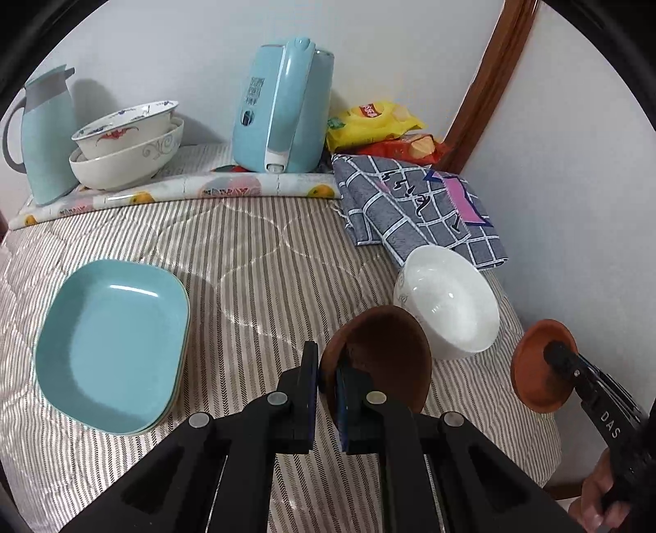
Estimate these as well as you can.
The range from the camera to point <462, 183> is 37.9 centimeters.
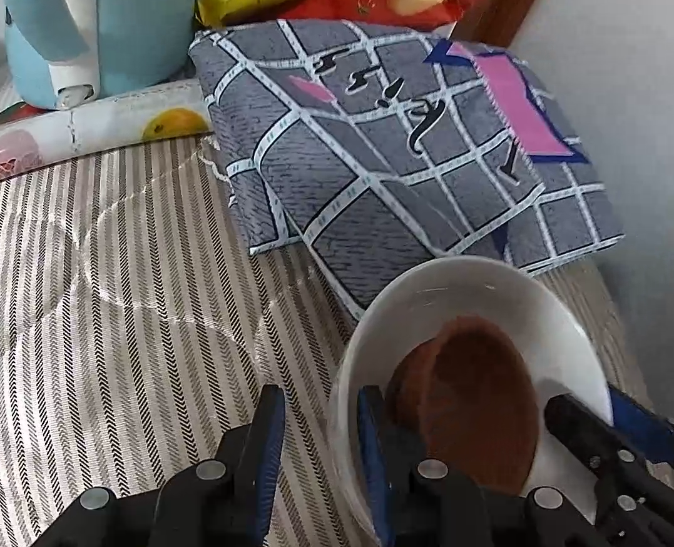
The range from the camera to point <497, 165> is 22.3 centimeters.
